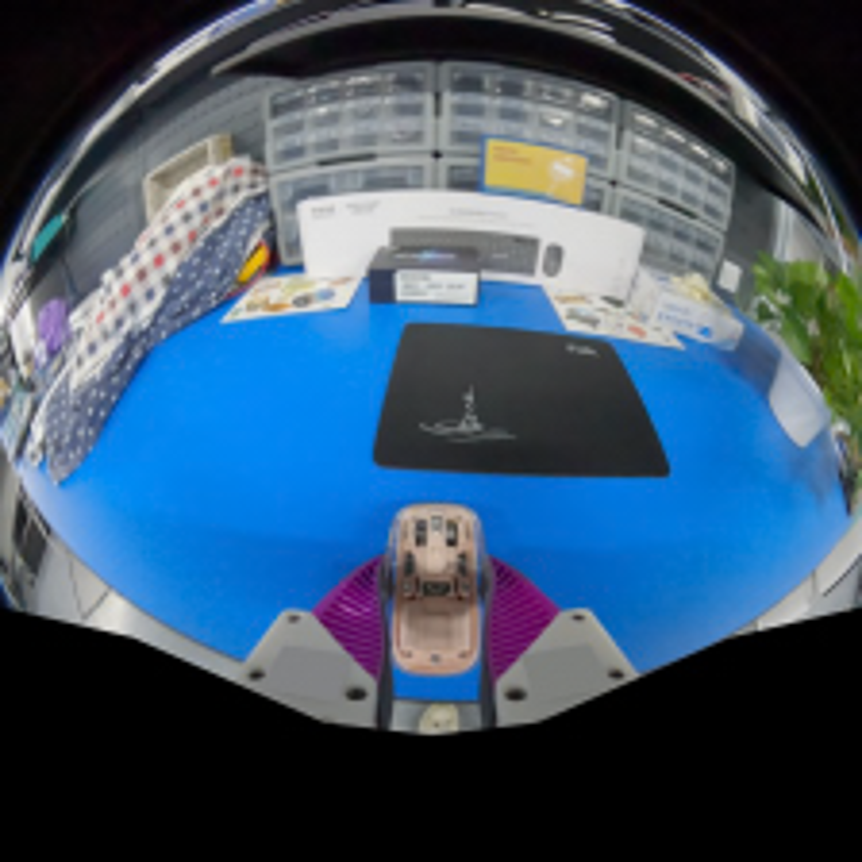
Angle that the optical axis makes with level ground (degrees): 48
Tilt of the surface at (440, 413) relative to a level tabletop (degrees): 0
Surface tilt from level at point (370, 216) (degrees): 87
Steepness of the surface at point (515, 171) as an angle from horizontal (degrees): 90
